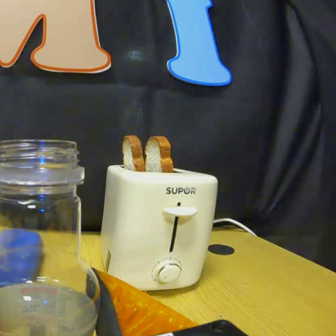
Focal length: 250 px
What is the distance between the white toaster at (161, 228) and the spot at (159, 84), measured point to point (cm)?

approx. 34 cm

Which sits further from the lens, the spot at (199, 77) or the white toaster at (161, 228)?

the spot at (199, 77)

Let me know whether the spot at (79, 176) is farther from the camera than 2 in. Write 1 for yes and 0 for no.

1

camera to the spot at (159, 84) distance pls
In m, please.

approx. 0.49 m

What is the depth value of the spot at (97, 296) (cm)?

approx. 10 cm

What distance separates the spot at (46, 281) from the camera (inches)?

approx. 3 in

